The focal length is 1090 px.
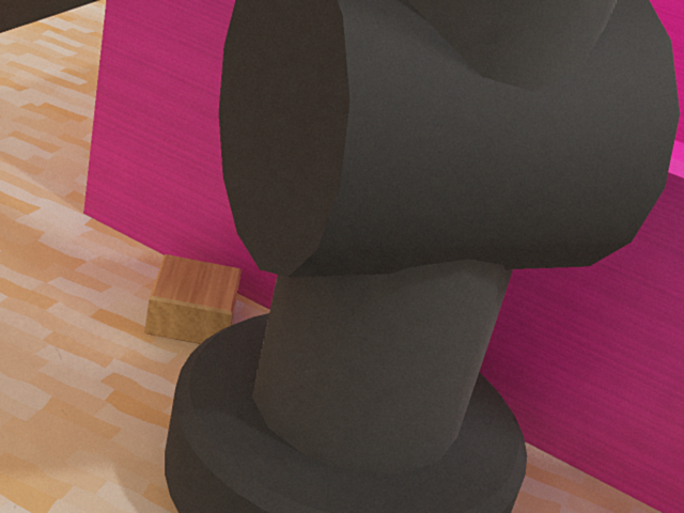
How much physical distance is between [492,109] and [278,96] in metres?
0.056

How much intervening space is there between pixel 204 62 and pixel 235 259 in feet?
0.270

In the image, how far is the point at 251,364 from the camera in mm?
359

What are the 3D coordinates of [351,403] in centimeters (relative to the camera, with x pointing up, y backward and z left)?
(-4.2, -31.2, -0.3)

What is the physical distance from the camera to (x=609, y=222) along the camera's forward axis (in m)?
0.293

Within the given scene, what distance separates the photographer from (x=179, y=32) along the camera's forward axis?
0.431 metres

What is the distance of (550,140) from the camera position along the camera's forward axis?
270 millimetres

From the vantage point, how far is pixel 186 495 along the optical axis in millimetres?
330

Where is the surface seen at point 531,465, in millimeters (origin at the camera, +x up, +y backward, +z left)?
(-77, -401, -70)

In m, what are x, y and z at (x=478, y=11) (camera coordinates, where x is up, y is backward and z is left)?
(0.056, -0.251, -0.031)

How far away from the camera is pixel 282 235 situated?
28.0 centimetres

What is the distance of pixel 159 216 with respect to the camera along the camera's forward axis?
18.45 inches

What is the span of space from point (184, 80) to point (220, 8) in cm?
3.6

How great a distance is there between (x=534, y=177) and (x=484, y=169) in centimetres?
1.5

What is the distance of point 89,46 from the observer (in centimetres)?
67.0

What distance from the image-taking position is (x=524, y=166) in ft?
0.882
